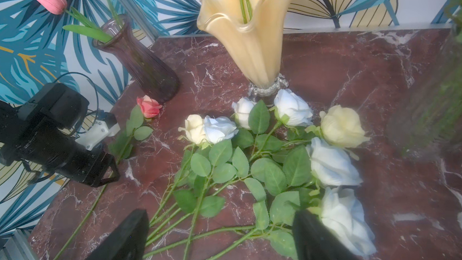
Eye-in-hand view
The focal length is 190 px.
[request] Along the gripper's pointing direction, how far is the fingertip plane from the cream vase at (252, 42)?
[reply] 22.0 cm in the pointing direction.
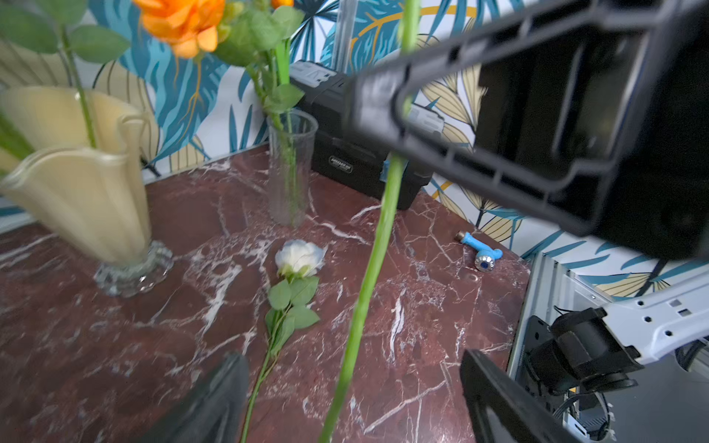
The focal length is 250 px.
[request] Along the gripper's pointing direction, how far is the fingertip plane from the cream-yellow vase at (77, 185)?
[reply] 15.4 cm in the pointing direction.
